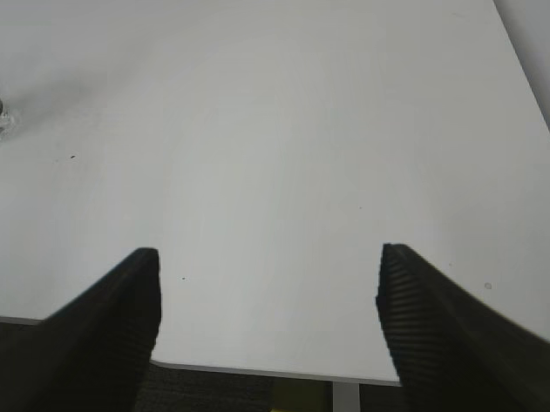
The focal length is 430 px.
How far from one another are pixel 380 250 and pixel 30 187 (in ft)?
1.070

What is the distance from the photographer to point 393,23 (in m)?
0.576

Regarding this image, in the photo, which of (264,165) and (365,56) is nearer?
(264,165)

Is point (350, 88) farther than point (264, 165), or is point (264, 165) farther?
point (350, 88)

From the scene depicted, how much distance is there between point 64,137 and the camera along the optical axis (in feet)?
1.429

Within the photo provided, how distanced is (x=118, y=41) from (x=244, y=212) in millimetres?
295

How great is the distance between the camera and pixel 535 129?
0.475m

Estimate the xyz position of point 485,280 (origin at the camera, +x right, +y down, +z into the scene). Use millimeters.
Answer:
(180, 64, 371)

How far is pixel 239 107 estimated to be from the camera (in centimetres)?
47.2

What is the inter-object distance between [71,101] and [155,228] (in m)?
0.194

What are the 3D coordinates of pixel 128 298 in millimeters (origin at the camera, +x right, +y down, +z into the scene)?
(-32, 20, 96)

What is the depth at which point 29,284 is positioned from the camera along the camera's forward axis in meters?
0.348

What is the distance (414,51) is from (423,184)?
215mm

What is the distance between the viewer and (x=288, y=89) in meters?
0.494

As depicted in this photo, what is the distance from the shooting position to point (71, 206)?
1.281 ft

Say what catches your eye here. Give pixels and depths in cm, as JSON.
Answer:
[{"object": "table", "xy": [301, 127], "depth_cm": 46.0}]

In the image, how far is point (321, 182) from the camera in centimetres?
42.1

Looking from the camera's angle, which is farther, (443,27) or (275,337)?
(443,27)
